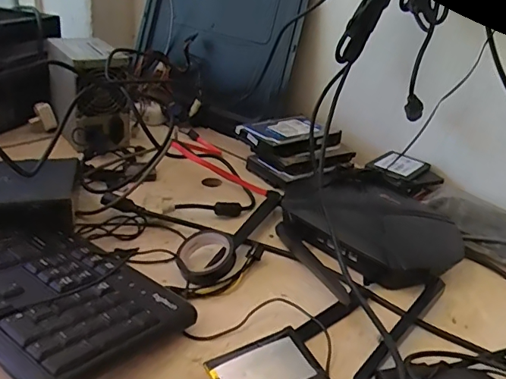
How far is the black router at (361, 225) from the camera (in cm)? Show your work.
Endpoints: (292, 184), (445, 272)
True size: about 21.6 cm
Size in pixels = sqrt((445 - 292)^2 + (272 - 184)^2) = 177 px
Focal length: about 480 px
Distance = focal length * true size / size in pixels = 480 * 21.6 / 177 = 58.6 cm
